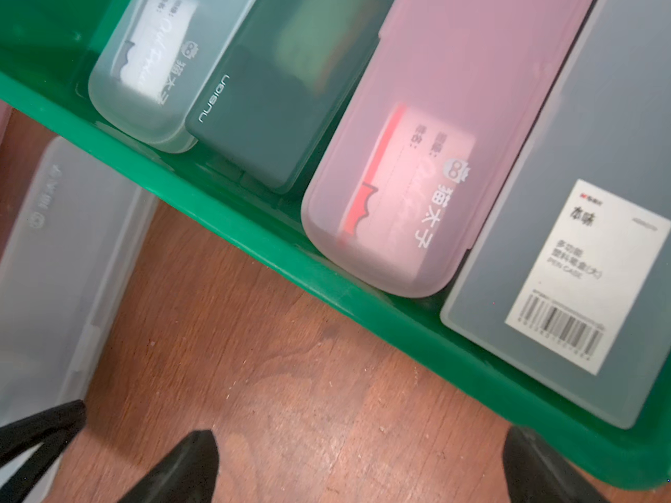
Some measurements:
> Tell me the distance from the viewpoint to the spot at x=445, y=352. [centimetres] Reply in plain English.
11.7 cm from the camera.
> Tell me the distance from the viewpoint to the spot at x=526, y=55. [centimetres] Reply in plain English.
14.0 cm from the camera.
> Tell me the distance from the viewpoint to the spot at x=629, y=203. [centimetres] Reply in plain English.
11.4 cm from the camera.
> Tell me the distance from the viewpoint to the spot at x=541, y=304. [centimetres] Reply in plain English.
11.8 cm from the camera.
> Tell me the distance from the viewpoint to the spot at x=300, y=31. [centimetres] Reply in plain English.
18.4 cm from the camera.
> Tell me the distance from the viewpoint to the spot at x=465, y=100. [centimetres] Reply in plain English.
14.4 cm from the camera.
